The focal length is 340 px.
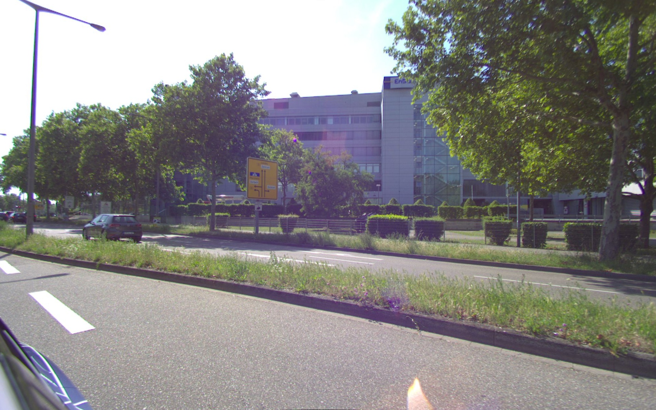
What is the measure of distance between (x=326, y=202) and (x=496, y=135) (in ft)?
80.8

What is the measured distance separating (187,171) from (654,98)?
94.6 ft

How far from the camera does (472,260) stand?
11.8 meters

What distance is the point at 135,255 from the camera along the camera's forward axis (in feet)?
28.9

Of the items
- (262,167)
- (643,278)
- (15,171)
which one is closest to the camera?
(643,278)

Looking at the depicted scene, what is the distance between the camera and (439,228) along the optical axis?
73.7 ft

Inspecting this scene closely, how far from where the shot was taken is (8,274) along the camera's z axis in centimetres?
805

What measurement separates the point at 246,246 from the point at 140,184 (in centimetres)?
2907

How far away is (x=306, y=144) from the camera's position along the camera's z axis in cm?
7857

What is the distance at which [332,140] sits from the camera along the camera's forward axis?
78.1 metres

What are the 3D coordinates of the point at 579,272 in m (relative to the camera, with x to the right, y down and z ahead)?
(7.34, 1.90, 9.77)

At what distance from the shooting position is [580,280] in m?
8.61

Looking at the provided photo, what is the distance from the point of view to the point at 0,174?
65485 millimetres

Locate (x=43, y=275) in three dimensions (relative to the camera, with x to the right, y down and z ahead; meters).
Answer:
(-6.51, 1.61, 7.93)

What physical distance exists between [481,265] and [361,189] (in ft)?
94.4

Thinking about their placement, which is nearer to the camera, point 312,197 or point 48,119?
point 312,197

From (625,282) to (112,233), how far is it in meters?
19.5

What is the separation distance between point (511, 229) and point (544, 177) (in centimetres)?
333

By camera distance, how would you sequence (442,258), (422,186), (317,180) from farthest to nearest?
(422,186), (317,180), (442,258)

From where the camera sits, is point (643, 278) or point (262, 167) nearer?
point (643, 278)

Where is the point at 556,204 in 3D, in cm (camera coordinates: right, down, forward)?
(4946, 9, 7225)

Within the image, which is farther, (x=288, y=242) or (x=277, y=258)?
(x=288, y=242)

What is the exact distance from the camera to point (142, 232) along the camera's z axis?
1687cm
